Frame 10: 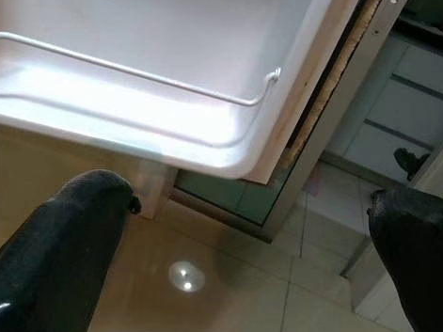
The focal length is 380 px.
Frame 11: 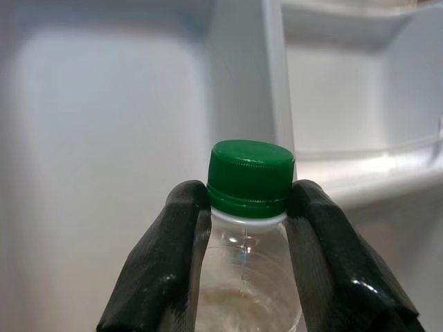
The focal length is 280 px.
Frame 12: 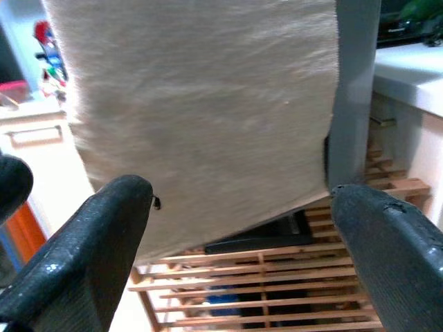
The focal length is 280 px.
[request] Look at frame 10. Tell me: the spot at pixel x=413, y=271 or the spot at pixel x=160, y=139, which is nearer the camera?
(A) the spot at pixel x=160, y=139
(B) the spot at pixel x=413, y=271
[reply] (B)
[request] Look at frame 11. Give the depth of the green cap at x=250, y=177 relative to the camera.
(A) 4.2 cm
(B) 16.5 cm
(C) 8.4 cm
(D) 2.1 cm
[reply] (C)
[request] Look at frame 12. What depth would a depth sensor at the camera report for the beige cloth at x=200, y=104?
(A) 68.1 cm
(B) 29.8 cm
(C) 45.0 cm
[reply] (B)
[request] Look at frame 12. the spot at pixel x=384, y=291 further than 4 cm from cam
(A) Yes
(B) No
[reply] (A)
